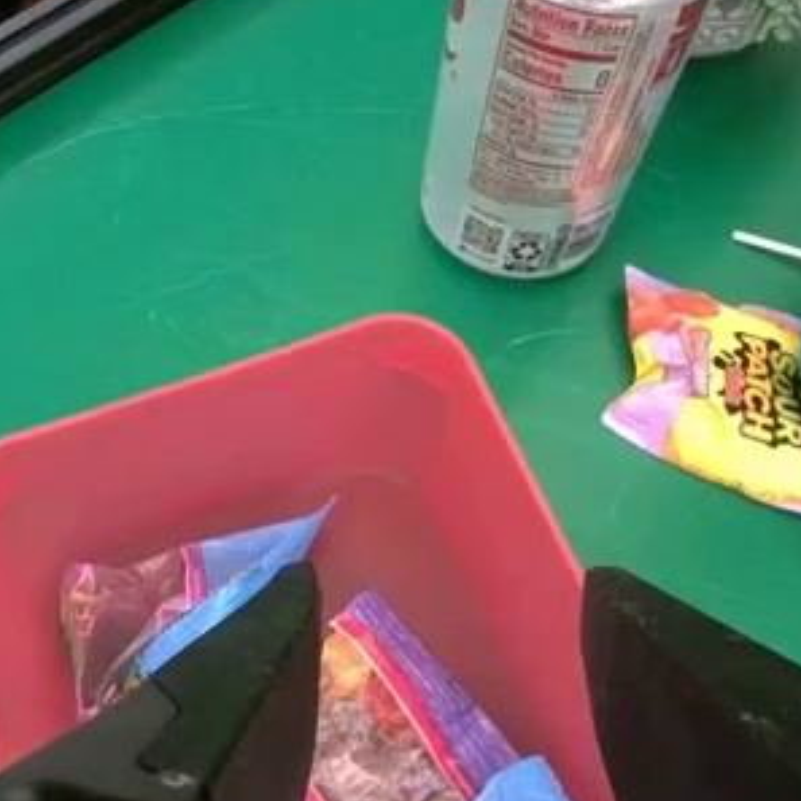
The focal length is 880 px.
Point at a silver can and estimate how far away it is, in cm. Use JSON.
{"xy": [570, 33], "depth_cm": 20.6}
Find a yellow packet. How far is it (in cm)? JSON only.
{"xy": [707, 411], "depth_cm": 26.2}
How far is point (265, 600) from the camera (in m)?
0.09
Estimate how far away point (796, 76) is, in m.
0.34
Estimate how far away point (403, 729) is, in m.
0.23
